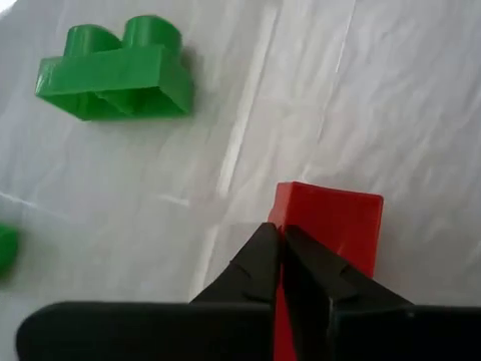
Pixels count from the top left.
**Question:** How wide must the gripper open to fit around the green block seen at (114, 79)? Measure in metres.
**Answer:** 0.040 meters.

**Question:** need distance the red block seen at (338, 215) to the green block seen at (114, 79)
Measure in metres.
**Answer:** 0.103 meters.

**Question:** Actual length of the green block seen at (114, 79), please. Measure in metres.
**Answer:** 0.066 meters.

